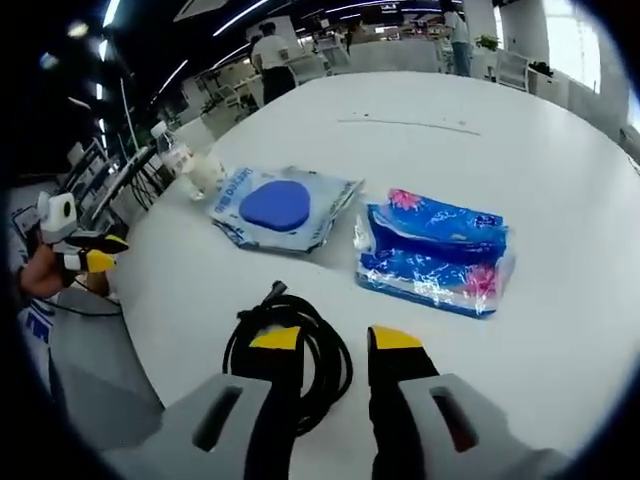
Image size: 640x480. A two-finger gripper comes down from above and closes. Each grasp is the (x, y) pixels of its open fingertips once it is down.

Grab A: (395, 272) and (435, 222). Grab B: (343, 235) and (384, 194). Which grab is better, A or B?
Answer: A

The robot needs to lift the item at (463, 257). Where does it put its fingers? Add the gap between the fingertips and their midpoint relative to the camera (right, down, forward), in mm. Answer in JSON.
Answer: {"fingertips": [[407, 264], [436, 230]], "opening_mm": 45, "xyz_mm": [80, 11, 169]}

